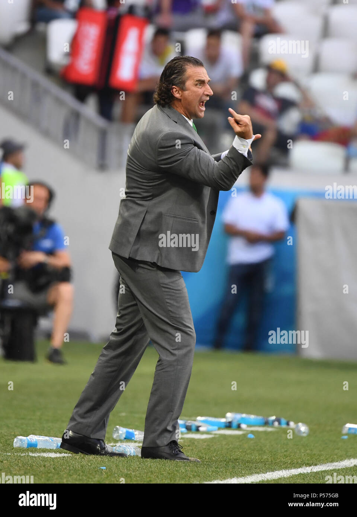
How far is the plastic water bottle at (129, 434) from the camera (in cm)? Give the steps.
Opposite edges: (112, 432), (143, 438)
Actual size: about 17.9 cm
Size in the image = sqrt((143 - 112)^2 + (438 - 432)^2) = 32 px
Focal length: about 890 px
Distance = focal length * actual size / size in the image = 890 * 17.9 / 32 = 497.8 cm
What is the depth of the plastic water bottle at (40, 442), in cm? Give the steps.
Opposite edges: (13, 440), (60, 443)
Actual size: about 24.3 cm
Size in the image = sqrt((60 - 13)^2 + (443 - 440)^2) = 47 px
Distance = focal length * actual size / size in the image = 890 * 24.3 / 47 = 460.1 cm
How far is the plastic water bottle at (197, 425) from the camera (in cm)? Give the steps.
Opposite edges: (179, 426), (216, 426)
Actual size: about 23.6 cm
Size in the image = 216 - 179 = 37 px
Distance = focal length * actual size / size in the image = 890 * 23.6 / 37 = 567.7 cm
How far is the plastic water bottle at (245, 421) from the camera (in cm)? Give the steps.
Opposite edges: (226, 419), (265, 420)
Actual size: about 25.8 cm
Size in the image = sqrt((265 - 226)^2 + (420 - 419)^2) = 39 px
Distance = focal length * actual size / size in the image = 890 * 25.8 / 39 = 588.8 cm
